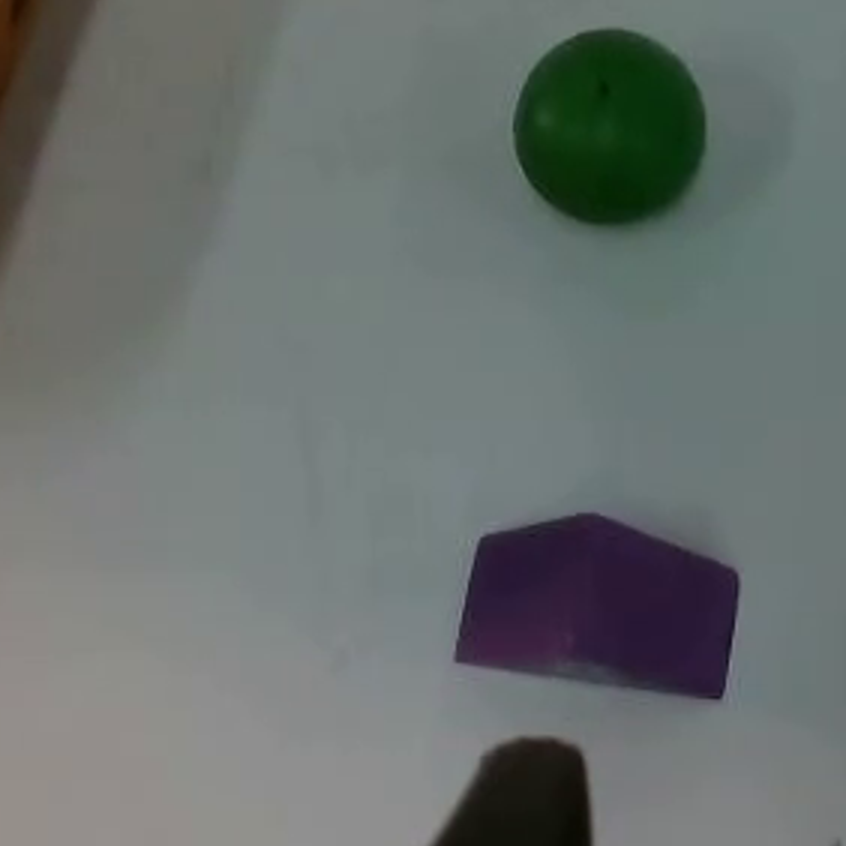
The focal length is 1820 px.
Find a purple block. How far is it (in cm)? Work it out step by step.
Location: (583, 595)
Opposite edges: (472, 581), (734, 618)
Size in pixels = √((734 - 472)² + (618 - 581)²) = 265 px
Actual size ≈ 5.7 cm
Distance from the camera = focal length · actual size / size in pixels = 1820 · 5.7 / 265 = 39.1 cm
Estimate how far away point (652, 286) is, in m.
0.427
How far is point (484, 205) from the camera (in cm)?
43.8
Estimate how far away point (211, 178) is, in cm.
44.6
